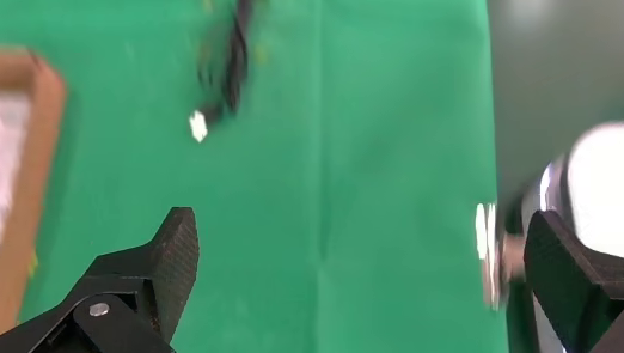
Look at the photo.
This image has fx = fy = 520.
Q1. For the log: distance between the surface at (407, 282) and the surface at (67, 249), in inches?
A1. 11.0 in.

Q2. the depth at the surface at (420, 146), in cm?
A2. 45.3 cm.

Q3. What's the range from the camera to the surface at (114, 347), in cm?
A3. 9.6 cm.

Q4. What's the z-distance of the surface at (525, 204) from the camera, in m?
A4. 0.441 m.

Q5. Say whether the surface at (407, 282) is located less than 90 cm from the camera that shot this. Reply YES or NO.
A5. YES.

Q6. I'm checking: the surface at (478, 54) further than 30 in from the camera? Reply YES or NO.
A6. NO.

